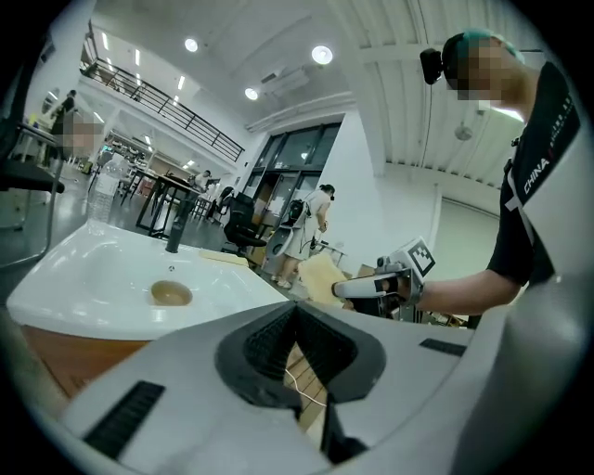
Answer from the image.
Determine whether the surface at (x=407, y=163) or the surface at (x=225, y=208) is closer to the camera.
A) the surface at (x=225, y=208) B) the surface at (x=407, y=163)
B
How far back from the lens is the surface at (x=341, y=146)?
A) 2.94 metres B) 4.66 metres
A
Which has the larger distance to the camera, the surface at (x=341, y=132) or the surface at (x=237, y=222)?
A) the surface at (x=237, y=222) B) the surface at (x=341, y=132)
B
